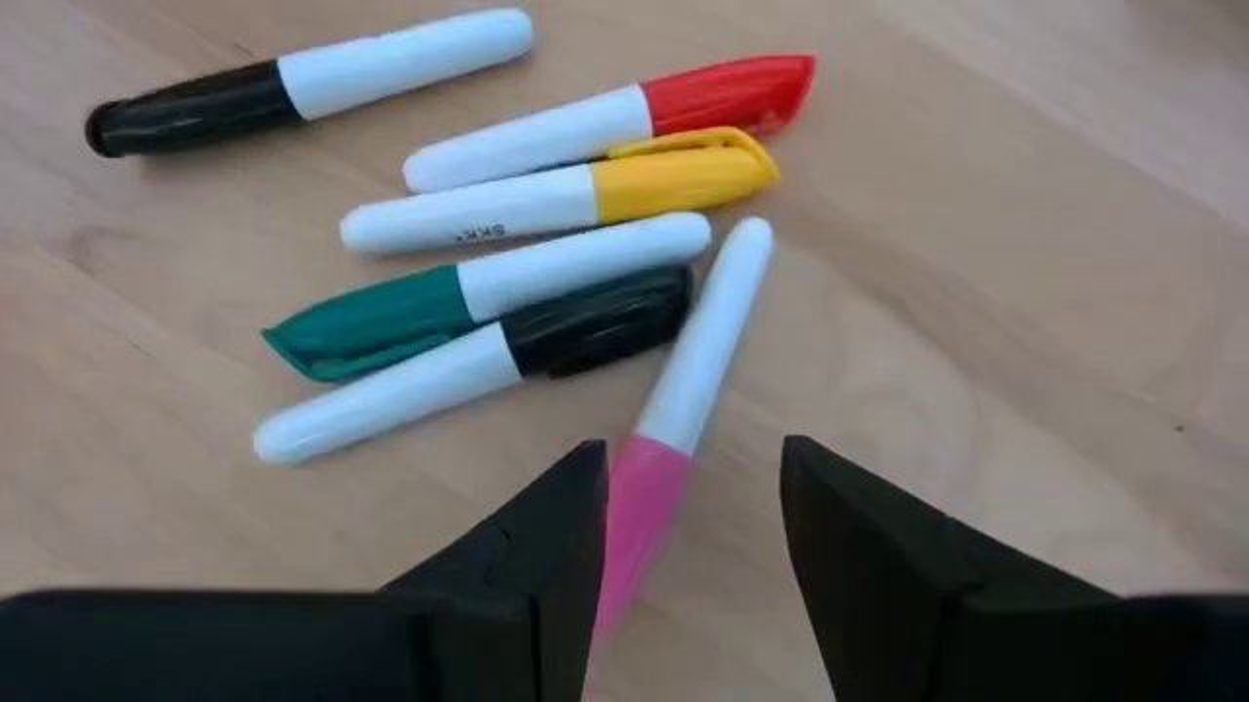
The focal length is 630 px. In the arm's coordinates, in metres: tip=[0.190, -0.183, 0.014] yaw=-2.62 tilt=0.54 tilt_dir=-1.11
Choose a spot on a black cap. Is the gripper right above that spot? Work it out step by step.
Black cap: pixel (574, 332)
Where the gripper would land: (681, 462)
Error right in the image ≈ -0.021 m
Error up in the image ≈ 0.024 m
Image right, in the arm's axes = (cos(yaw), sin(yaw)) = (cos(-2.62), sin(-2.62)) = (-0.867, -0.498)
Image up, in the arm's axes = (-sin(yaw), cos(yaw)) = (0.498, -0.867)
Move = error right × image right + error up × image up = -0.021 × (-0.867, -0.498) + 0.024 × (0.498, -0.867) = (0.030, -0.010) m
Target = tip + move = (0.190, -0.183) + (0.030, -0.010) = (0.220, -0.193) m
Distance to move = √(0.030² + (-0.010)²) = 0.032 m
Lined up (within 0.02 m)? 0.032 ≥ 0.02, so no
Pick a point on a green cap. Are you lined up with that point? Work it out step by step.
Green cap: pixel (383, 322)
Where the gripper would land: (681, 462)
Error right in the image ≈ -0.057 m
Error up in the image ≈ 0.026 m
Image right, in the arm's axes = (cos(yaw), sin(yaw)) = (cos(-2.62), sin(-2.62)) = (-0.867, -0.498)
Image up, in the arm's axes = (-sin(yaw), cos(yaw)) = (0.498, -0.867)
Move = error right × image right + error up × image up = -0.057 × (-0.867, -0.498) + 0.026 × (0.498, -0.867) = (0.062, 0.006) m
Target = tip + move = (0.190, -0.183) + (0.062, 0.006) = (0.252, -0.177) m
Distance to move = √(0.062² + 0.006²) = 0.062 m
Lined up (within 0.02 m)? 0.062 ≥ 0.02, so no
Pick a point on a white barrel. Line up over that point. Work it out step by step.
White barrel: pixel (566, 135)
Where the gripper would land: (681, 462)
Error right in the image ≈ -0.023 m
Error up in the image ≈ 0.067 m
Image right, in the arm's axes = (cos(yaw), sin(yaw)) = (cos(-2.62), sin(-2.62)) = (-0.867, -0.498)
Image up, in the arm's axes = (-sin(yaw), cos(yaw)) = (0.498, -0.867)
Move = error right × image right + error up × image up = -0.023 × (-0.867, -0.498) + 0.067 × (0.498, -0.867) = (0.053, -0.047) m
Target = tip + move = (0.190, -0.183) + (0.053, -0.047) = (0.243, -0.230) m
Distance to move = √(0.053² + (-0.047)²) = 0.071 m
Already lined up (within 0.02 m)? 0.071 ≥ 0.02, so no
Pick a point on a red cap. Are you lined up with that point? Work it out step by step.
Red cap: pixel (744, 94)
Where the gripper would land: (681, 462)
Error right in the image ≈ 0.014 m
Error up in the image ≈ 0.077 m
Image right, in the arm's axes = (cos(yaw), sin(yaw)) = (cos(-2.62), sin(-2.62)) = (-0.867, -0.498)
Image up, in the arm's axes = (-sin(yaw), cos(yaw)) = (0.498, -0.867)
Move = error right × image right + error up × image up = 0.014 × (-0.867, -0.498) + 0.077 × (0.498, -0.867) = (0.026, -0.074) m
Target = tip + move = (0.190, -0.183) + (0.026, -0.074) = (0.216, -0.257) m
Distance to move = √(0.026² + (-0.074)²) = 0.078 m
Lined up (within 0.02 m)? 0.078 ≥ 0.02, so no
